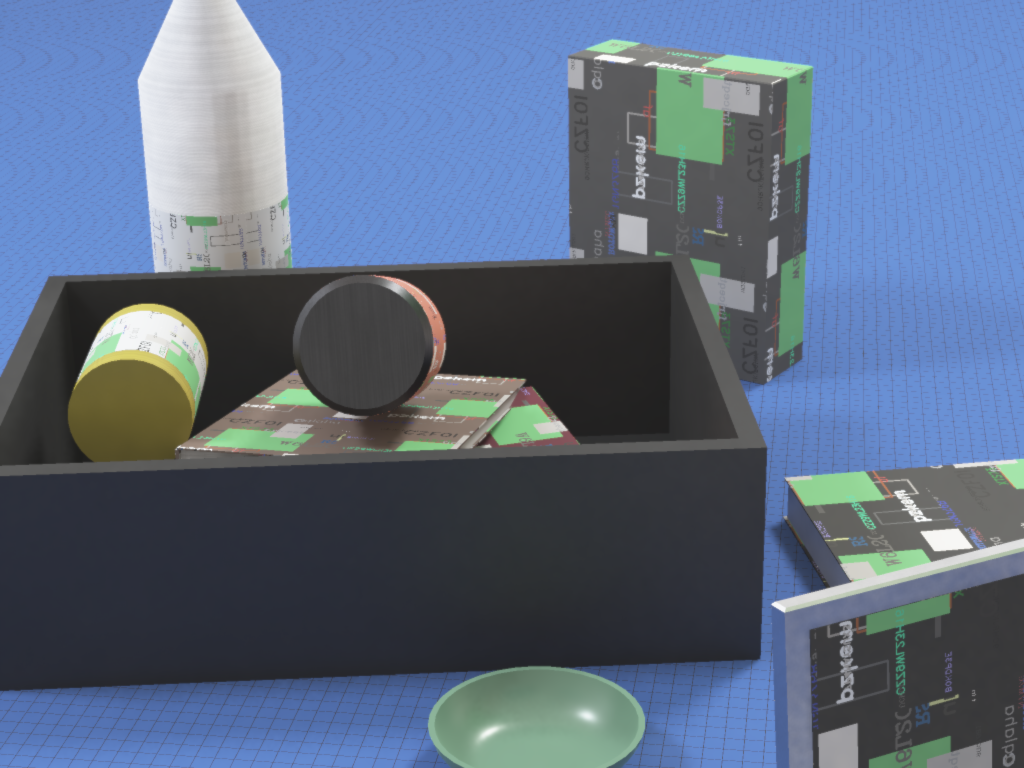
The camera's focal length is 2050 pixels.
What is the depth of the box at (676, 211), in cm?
144.7
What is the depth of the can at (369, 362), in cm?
106.9
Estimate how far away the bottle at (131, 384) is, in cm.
106.7
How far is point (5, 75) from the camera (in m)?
2.284
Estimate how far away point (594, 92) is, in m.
1.408
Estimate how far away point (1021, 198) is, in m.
1.792
